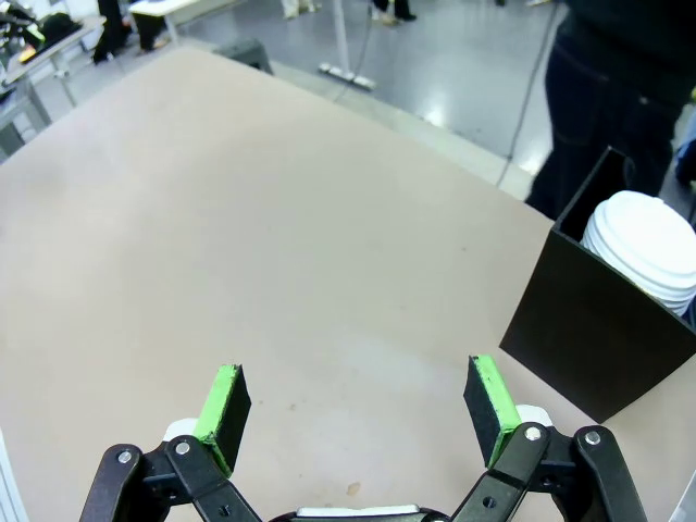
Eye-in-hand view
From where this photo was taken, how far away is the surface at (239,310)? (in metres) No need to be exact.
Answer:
I'd estimate 0.35 metres.
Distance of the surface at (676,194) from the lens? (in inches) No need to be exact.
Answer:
61 inches, roughly.
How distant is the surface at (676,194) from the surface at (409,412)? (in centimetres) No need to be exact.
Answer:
215 centimetres
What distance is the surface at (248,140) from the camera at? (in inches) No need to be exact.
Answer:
Around 20 inches.
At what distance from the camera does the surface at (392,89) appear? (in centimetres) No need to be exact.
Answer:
225 centimetres from the camera.
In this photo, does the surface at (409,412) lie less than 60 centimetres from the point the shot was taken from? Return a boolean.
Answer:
true
